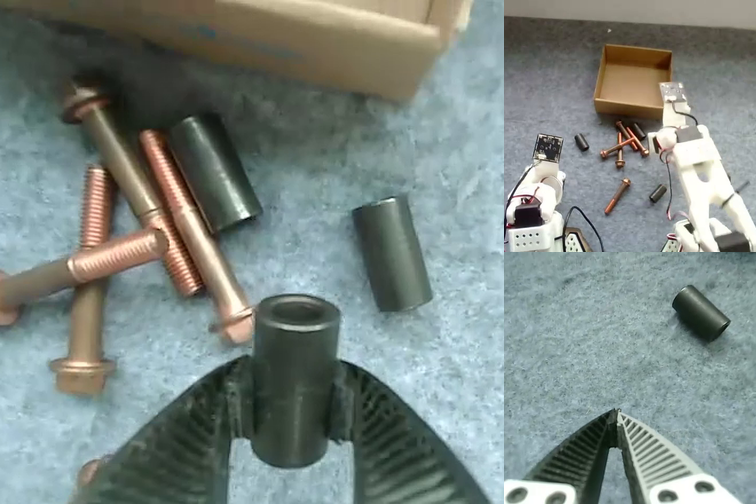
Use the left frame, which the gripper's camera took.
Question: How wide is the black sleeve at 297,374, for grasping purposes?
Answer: 0.017 meters

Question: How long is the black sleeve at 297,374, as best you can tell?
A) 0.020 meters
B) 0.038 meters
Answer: B

